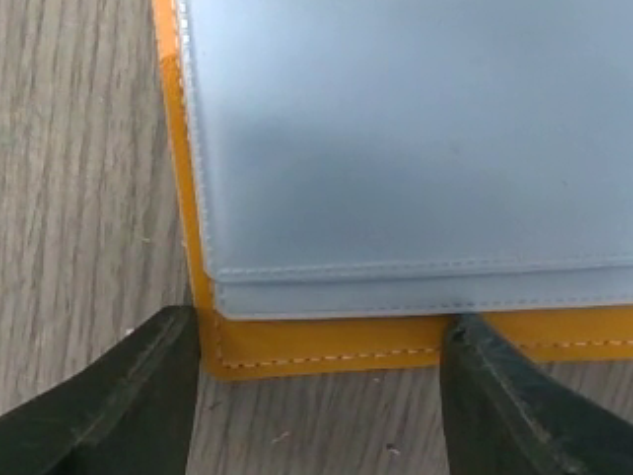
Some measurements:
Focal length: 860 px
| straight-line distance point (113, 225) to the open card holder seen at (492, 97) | 0.07 m. |
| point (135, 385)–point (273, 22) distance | 0.05 m. |
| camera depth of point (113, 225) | 0.15 m. |
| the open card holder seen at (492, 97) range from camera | 0.12 m. |
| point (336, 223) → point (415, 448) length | 0.05 m. |
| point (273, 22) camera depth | 0.12 m. |
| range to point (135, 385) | 0.11 m. |
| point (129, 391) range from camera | 0.10 m. |
